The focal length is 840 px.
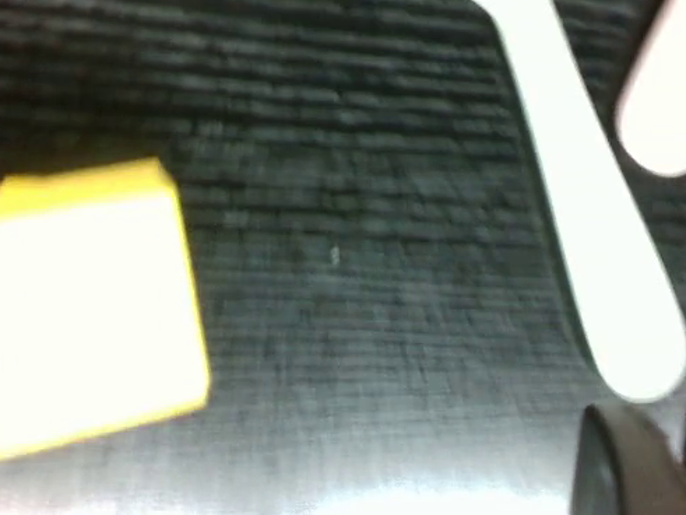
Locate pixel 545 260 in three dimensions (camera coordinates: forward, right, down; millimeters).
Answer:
(215, 51, 1)

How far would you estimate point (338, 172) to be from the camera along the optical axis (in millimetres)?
195

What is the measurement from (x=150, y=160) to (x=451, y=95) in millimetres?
72

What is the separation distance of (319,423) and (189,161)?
6.9 centimetres

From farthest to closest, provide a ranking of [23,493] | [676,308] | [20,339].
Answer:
[676,308], [23,493], [20,339]

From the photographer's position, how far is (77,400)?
13.6 cm

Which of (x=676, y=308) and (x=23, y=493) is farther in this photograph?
(x=676, y=308)

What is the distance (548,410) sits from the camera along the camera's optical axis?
221 mm

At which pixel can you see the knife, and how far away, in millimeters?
(549,144), 206 millimeters

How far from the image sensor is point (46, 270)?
0.133m

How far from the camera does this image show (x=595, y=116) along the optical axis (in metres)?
0.206

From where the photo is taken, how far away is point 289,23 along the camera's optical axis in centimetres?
18.7

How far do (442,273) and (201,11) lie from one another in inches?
3.26

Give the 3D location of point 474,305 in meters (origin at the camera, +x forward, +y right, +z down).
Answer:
(0.211, 0.033, 0.012)

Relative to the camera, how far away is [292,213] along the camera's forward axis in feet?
0.632

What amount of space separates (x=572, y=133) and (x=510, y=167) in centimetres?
1.6

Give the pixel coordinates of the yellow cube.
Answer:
(76,305)

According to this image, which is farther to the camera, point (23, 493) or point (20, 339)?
point (23, 493)

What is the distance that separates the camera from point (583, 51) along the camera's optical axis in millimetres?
208
